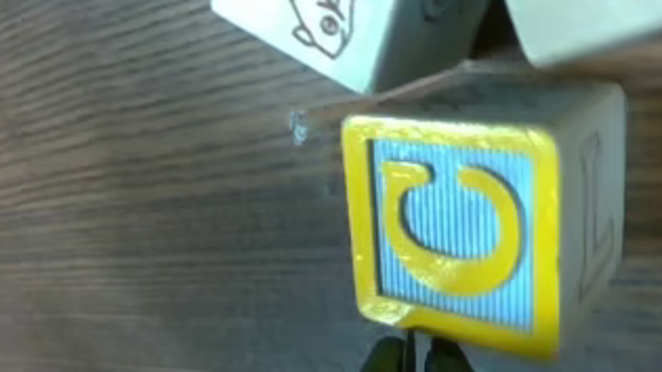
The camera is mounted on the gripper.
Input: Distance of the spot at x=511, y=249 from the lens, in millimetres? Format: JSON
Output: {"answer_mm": 79}
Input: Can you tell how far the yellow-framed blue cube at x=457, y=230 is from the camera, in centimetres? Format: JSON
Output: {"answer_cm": 8.3}
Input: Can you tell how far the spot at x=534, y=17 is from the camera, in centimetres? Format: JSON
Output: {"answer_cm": 6.9}
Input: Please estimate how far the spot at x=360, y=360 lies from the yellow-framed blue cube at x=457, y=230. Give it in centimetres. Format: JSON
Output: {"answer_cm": 6.8}
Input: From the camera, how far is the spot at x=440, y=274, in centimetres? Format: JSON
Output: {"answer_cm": 8.6}
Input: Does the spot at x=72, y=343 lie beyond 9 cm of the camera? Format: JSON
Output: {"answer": true}
